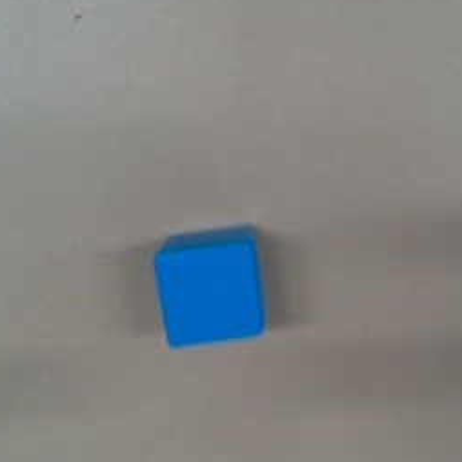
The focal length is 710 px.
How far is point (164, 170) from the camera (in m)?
0.39
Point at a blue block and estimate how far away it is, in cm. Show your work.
Pixel: (204, 270)
Opposite edges: (159, 294), (258, 279)
Apparent size = sqrt((258 - 159)^2 + (294 - 279)^2) = 100 px
Real size: about 4.9 cm
Depth = focal length * real size / apparent size = 710 * 4.9 / 100 = 34.8 cm
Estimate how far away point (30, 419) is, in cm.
41.5
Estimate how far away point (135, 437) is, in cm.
42.0
